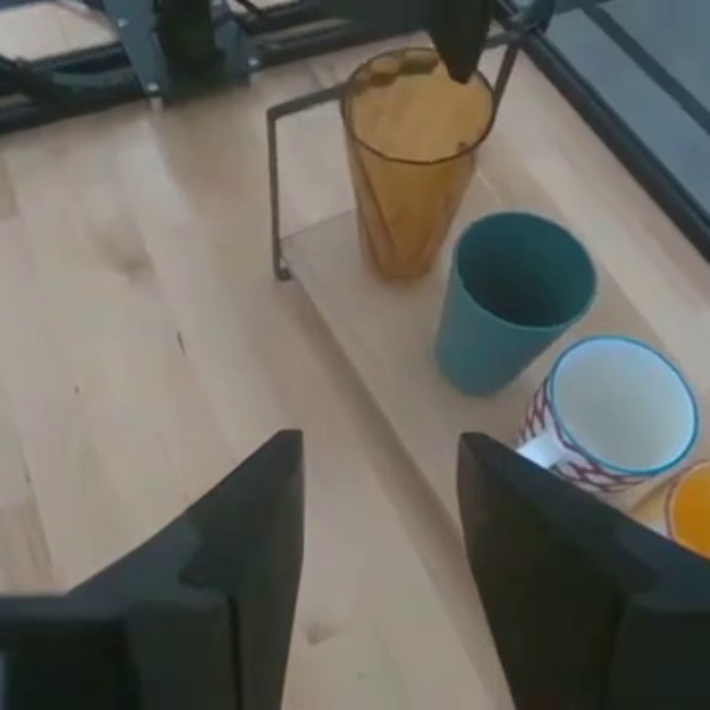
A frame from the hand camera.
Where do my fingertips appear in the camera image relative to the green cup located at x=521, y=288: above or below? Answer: below
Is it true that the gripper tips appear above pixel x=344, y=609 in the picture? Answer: yes
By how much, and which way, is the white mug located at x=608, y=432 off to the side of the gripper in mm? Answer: right by 138
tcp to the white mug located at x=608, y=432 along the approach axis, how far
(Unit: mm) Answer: 215
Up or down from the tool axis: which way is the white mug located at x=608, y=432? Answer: down
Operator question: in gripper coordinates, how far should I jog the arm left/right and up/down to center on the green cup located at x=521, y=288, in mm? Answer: right by 114, down by 53
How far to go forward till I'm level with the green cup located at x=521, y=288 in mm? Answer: 323
